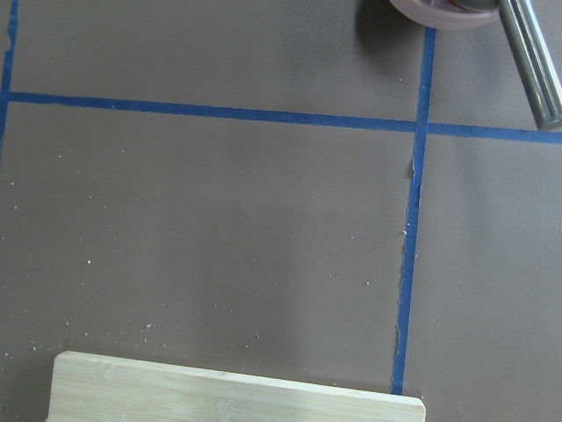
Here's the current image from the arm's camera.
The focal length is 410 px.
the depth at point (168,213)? Roughly 0.383 m.
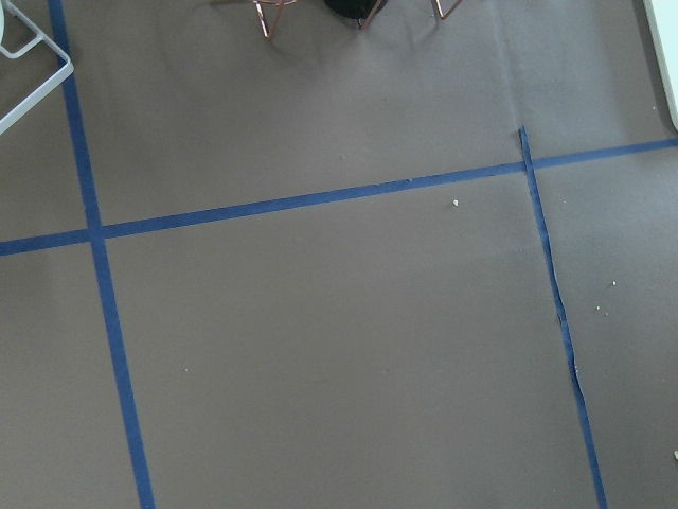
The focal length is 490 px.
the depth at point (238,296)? Roughly 0.400 m.
